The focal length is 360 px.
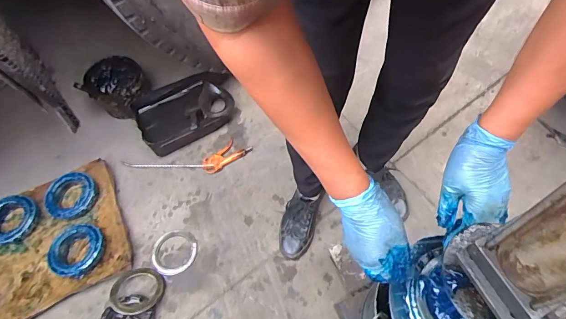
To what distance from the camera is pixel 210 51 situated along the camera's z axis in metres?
1.10

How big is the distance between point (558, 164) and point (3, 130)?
167.1 centimetres

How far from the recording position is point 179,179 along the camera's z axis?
3.743 feet

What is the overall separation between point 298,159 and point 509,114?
1.922ft

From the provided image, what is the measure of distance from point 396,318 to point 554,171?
3.066 ft

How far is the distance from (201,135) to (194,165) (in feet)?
0.34

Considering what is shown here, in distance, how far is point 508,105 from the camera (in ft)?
1.20

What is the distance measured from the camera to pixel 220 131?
1.21m

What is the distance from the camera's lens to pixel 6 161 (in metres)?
1.13

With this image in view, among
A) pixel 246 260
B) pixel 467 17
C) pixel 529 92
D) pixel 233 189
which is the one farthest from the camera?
pixel 233 189

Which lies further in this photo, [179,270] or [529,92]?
[179,270]

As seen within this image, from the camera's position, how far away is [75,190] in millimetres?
1166

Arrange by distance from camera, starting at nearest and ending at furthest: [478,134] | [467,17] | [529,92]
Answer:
1. [529,92]
2. [478,134]
3. [467,17]

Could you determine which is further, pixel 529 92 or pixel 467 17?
pixel 467 17

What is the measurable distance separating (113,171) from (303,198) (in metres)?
0.62

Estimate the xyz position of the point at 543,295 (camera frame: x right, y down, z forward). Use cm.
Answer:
(20.3, 10.5, 25.9)

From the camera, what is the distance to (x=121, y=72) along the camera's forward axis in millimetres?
1318

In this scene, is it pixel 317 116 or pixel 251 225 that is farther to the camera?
pixel 251 225

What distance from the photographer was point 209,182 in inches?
44.24

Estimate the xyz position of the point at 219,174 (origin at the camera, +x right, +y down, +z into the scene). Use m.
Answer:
(-0.191, 0.045, 1.137)

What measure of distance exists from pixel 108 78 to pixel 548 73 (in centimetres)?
130.3

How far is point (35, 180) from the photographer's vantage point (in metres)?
1.21

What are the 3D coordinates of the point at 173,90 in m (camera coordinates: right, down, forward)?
(-0.372, -0.241, 1.275)
